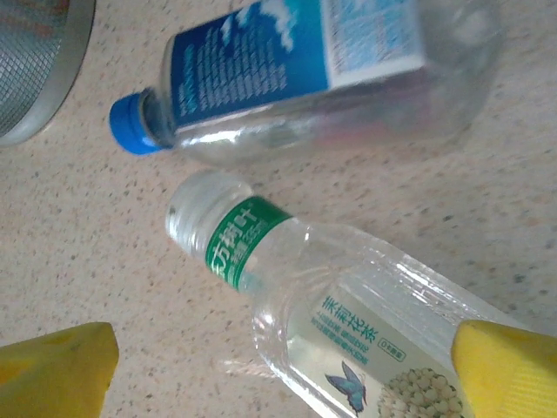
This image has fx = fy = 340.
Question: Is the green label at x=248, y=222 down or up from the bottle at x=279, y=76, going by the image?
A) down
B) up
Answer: A

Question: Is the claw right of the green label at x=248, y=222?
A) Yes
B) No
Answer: A

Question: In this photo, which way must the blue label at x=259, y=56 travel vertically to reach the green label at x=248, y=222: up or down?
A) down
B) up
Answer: A

